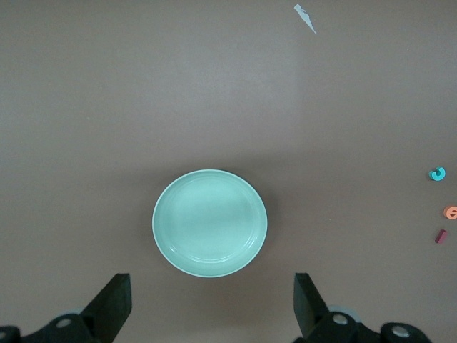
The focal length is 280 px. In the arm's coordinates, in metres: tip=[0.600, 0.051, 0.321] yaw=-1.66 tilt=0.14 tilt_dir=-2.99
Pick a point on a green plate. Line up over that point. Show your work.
Green plate: at (210, 221)
Going straight down, the gripper lands at: (218, 171)
Offset right in the picture: about -0.016 m
Offset up in the picture: about -0.094 m
Picture right, in the arm's axes = (cos(yaw), sin(yaw)) = (cos(-1.66), sin(-1.66)) = (-0.089, -0.996)
Picture up, in the arm's axes = (-sin(yaw), cos(yaw)) = (0.996, -0.089)
Move = offset right * picture right + offset up * picture up = -0.016 * (-0.089, -0.996) + (-0.094) * (0.996, -0.089) = (-0.092, 0.024) m
Goal = tip + move = (0.600, 0.051) + (-0.092, 0.024) = (0.508, 0.075) m
Distance to move = sqrt((-0.092)^2 + 0.024^2) = 0.095 m
Lined up to begin with (within 0.02 m)? 0.095 >= 0.02, so no
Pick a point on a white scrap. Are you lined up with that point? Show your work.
White scrap: at (300, 11)
Going straight down, the gripper lands at: (218, 171)
Offset right in the picture: about 0.139 m
Offset up in the picture: about 0.253 m
Picture right, in the arm's axes = (cos(yaw), sin(yaw)) = (cos(-1.66), sin(-1.66)) = (-0.089, -0.996)
Picture up, in the arm's axes = (-sin(yaw), cos(yaw)) = (0.996, -0.089)
Move = offset right * picture right + offset up * picture up = 0.139 * (-0.089, -0.996) + 0.253 * (0.996, -0.089) = (0.240, -0.161) m
Goal = tip + move = (0.600, 0.051) + (0.240, -0.161) = (0.840, -0.110) m
Distance to move = sqrt(0.240^2 + (-0.161)^2) = 0.289 m
Lined up (within 0.02 m)? 0.289 >= 0.02, so no
